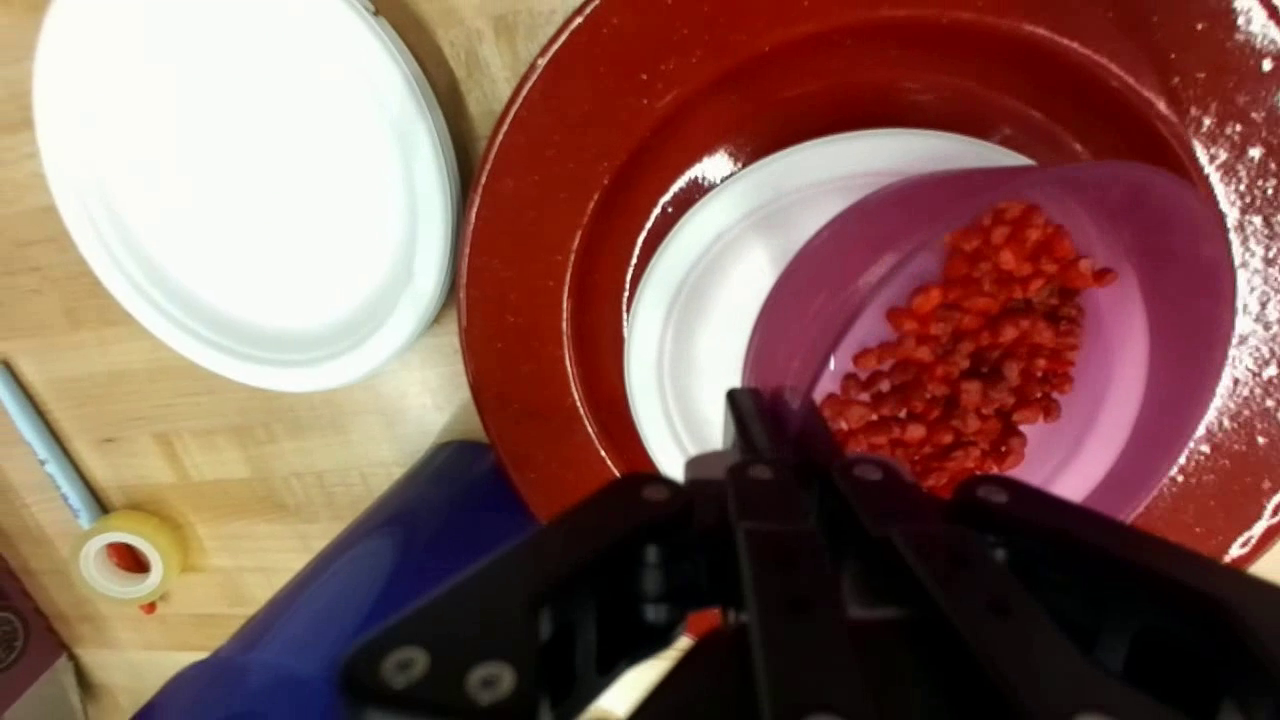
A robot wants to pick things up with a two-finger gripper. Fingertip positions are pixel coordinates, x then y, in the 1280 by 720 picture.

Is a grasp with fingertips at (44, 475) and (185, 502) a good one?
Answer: No

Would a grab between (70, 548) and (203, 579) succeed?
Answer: Yes

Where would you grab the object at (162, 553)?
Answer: [[49, 523], [216, 585]]

